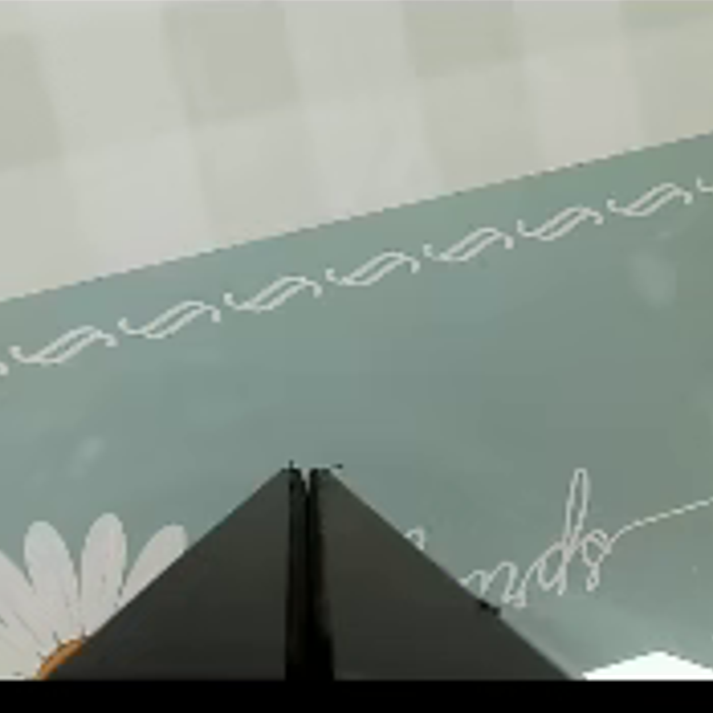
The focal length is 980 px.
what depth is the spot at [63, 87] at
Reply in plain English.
Seen from the camera, the spot at [63, 87] lies at a depth of 0.297m.

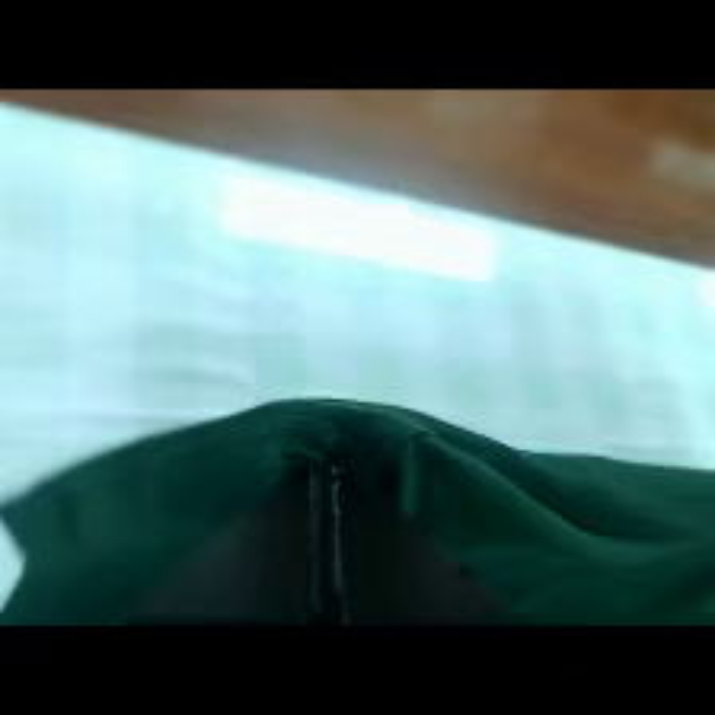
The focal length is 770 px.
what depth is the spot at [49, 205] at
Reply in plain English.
Seen from the camera, the spot at [49, 205] lies at a depth of 0.450m.

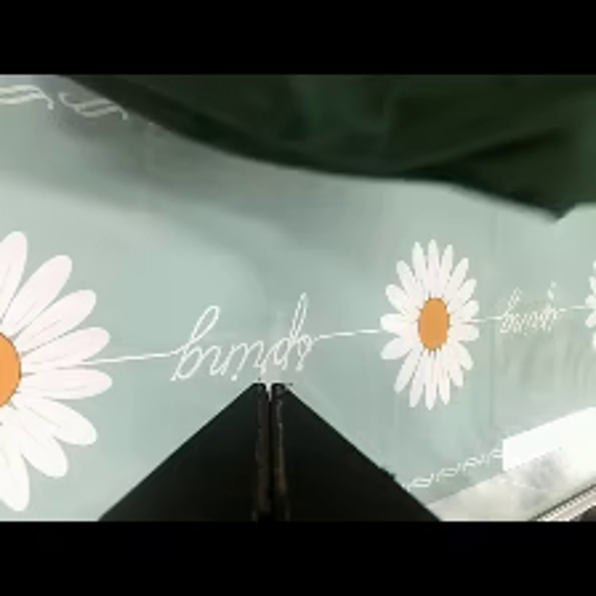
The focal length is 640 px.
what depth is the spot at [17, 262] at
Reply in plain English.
Seen from the camera, the spot at [17, 262] lies at a depth of 0.265m.

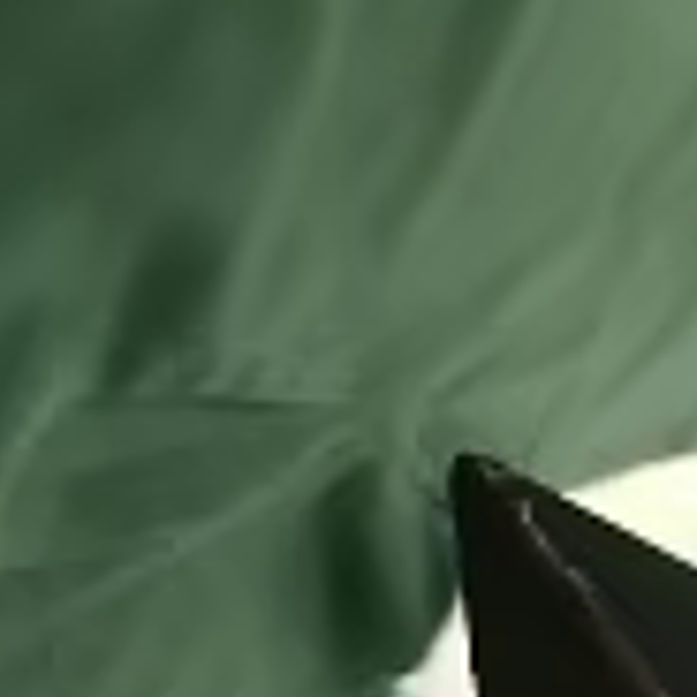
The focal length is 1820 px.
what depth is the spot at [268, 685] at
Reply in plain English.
Seen from the camera, the spot at [268, 685] lies at a depth of 0.360m.

